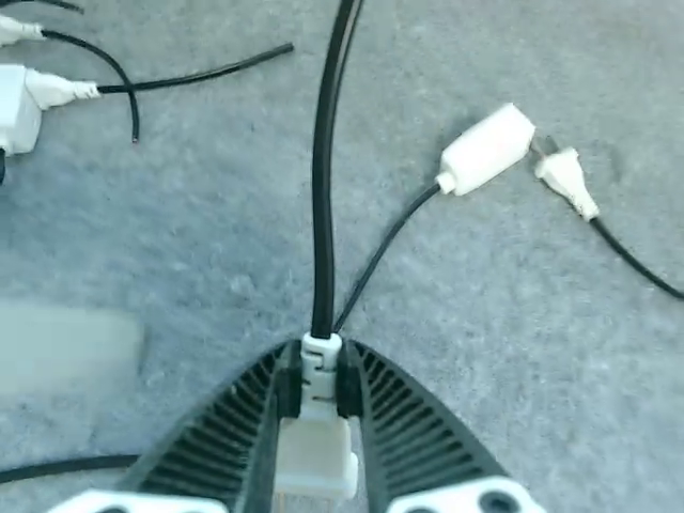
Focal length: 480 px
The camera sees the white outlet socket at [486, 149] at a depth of 0.275 m.
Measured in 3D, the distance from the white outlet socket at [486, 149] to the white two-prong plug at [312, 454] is 0.202 m.
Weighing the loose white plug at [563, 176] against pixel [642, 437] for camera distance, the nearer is pixel [642, 437].
